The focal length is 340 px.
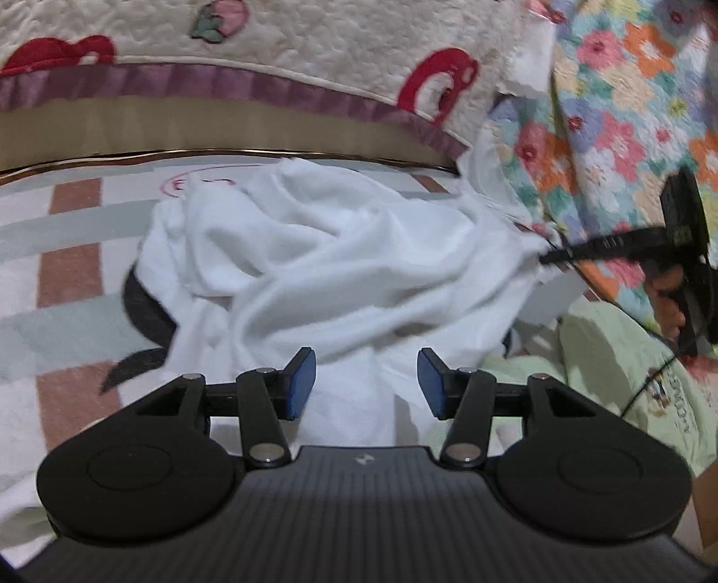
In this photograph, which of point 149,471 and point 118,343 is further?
point 118,343

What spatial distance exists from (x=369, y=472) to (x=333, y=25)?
518 mm

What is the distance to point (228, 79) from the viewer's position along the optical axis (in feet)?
1.191

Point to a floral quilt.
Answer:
(628,112)

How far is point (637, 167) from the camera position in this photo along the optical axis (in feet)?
1.772

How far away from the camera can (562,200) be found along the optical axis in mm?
706

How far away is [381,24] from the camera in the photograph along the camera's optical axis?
1.354 ft

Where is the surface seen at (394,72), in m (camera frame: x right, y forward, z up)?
(0.056, 0.494, 0.353)

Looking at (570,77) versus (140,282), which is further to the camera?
(570,77)

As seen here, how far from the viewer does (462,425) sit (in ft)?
0.227

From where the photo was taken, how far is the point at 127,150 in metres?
0.353

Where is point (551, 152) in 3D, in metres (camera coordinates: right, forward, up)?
(0.474, 0.694, 0.312)

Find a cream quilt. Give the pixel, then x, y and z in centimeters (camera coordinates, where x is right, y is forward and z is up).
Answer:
(313, 50), at (-6.9, 39.7, 32.9)

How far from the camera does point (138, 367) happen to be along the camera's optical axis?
188 millimetres

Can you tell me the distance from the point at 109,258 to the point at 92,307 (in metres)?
0.058

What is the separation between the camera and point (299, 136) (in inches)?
19.71

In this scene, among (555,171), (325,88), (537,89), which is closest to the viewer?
(325,88)

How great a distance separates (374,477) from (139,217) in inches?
13.52

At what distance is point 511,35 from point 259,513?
813mm
